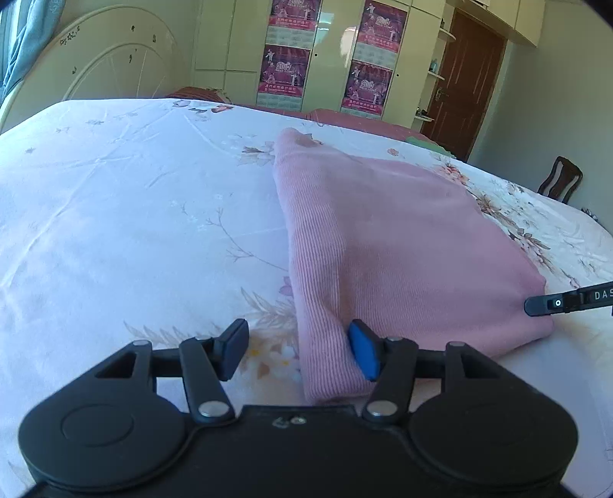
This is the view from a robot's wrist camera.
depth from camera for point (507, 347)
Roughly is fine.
That's 163mm.

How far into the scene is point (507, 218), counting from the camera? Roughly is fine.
Somewhere near 376mm.

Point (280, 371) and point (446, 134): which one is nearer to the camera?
Pretty sure it's point (280, 371).

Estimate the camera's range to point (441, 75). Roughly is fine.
Around 2330mm.

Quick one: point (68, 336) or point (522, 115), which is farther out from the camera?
I'd go with point (522, 115).

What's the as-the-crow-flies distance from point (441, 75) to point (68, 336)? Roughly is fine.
Roughly 3464mm in a straight line.

